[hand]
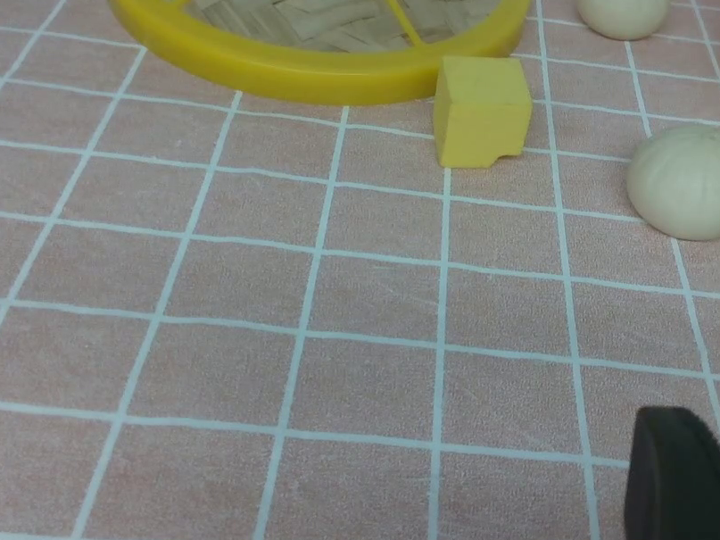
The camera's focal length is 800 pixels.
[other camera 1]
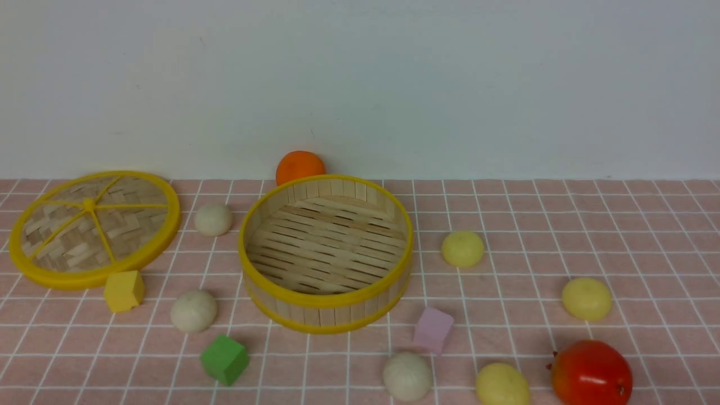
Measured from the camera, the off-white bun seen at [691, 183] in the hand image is 12.4 inches away.
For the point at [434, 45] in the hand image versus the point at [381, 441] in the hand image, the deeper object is the point at [434, 45] in the hand image.
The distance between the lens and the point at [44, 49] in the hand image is 15.3 inches.
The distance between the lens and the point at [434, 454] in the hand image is 10.0 inches.
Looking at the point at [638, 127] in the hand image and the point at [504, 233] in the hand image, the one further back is the point at [638, 127] in the hand image.
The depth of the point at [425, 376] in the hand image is 10.8 inches.
